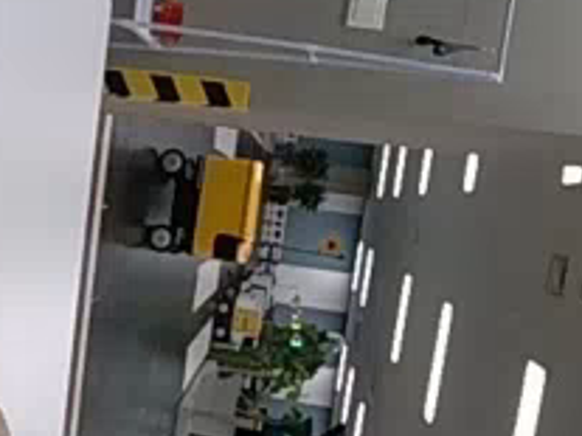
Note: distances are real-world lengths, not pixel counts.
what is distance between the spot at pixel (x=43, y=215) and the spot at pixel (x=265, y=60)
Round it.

173 cm

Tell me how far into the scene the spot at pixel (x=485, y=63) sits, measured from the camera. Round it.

216 cm

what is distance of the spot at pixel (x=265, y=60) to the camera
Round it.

218 cm

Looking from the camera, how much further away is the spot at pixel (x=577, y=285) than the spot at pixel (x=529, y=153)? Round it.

120 cm

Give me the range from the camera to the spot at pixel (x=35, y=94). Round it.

51 cm

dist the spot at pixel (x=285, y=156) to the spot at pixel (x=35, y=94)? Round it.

1258 cm

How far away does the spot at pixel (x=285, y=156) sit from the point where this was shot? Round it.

1303 cm

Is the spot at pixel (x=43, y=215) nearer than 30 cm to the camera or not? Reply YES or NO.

NO

